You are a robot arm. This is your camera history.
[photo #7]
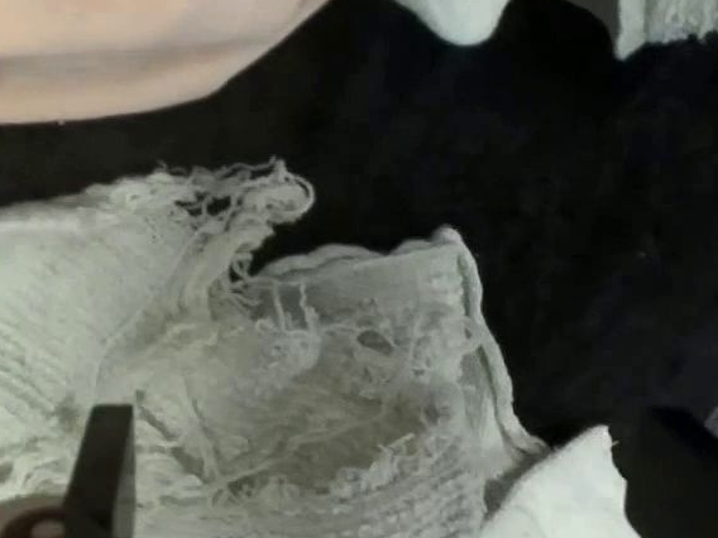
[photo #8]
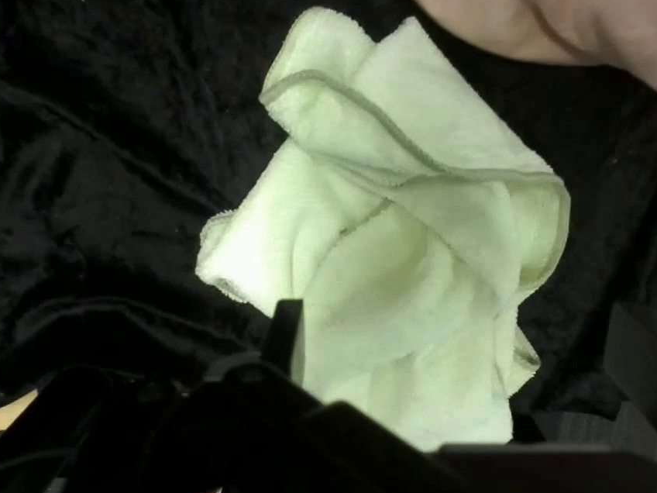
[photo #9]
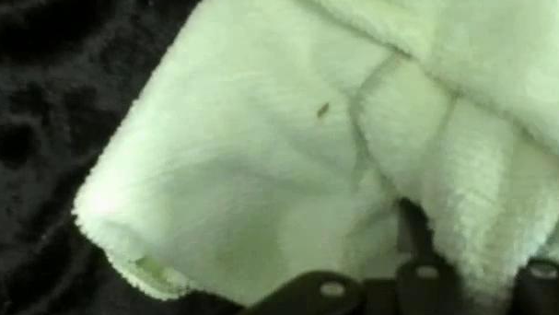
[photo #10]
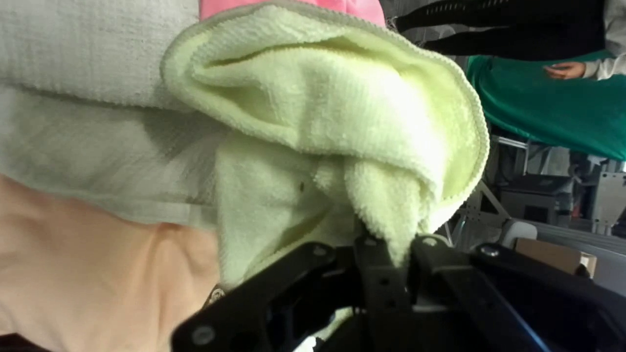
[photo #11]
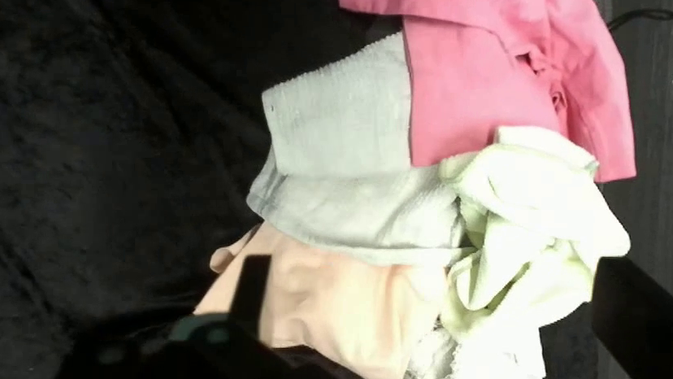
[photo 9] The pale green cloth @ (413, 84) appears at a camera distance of 5.8 inches.
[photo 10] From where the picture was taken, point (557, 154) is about 149.9 inches away.
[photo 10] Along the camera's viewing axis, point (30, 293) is 7.8 inches out.
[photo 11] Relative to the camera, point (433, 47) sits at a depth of 18.3 inches.
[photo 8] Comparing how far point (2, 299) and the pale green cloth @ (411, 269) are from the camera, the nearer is the pale green cloth @ (411, 269).
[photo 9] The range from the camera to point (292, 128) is 6.3 inches.
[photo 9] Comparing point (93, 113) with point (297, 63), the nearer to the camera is point (297, 63).
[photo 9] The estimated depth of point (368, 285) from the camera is 4.9 inches.
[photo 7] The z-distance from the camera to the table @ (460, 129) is 10.9 inches.
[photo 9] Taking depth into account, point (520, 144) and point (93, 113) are 5.4 inches apart.
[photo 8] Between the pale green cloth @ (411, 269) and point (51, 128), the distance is 7.5 inches.
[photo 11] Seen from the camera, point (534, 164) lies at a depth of 17.6 inches.
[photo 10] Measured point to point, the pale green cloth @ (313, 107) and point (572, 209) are 134.6 inches apart.
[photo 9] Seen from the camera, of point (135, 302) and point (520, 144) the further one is point (135, 302).
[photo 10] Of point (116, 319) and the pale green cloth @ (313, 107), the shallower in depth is the pale green cloth @ (313, 107).
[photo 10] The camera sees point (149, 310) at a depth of 9.2 inches.
